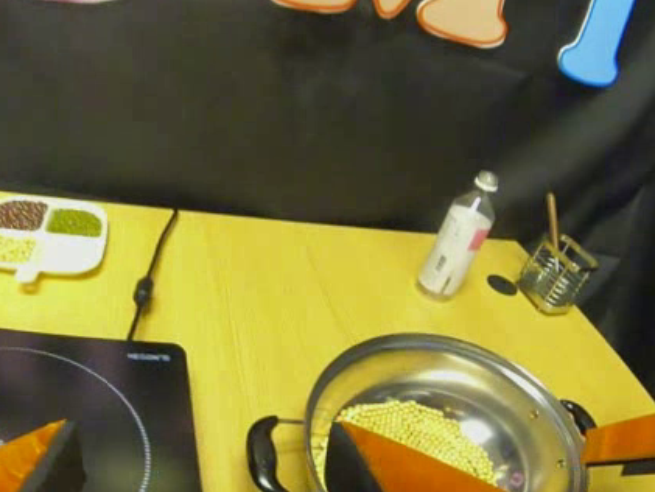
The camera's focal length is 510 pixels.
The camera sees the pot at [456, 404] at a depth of 43.5 cm.
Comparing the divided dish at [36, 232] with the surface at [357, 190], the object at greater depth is the surface at [357, 190].
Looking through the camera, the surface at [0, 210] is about 51.4 cm away.
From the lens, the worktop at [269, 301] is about 55.0 cm away.
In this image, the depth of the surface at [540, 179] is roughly 77.5 cm.
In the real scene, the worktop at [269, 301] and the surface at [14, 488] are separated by 45.8 cm, point to point.
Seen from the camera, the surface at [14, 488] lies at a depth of 9.2 cm.
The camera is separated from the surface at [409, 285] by 66.1 cm.
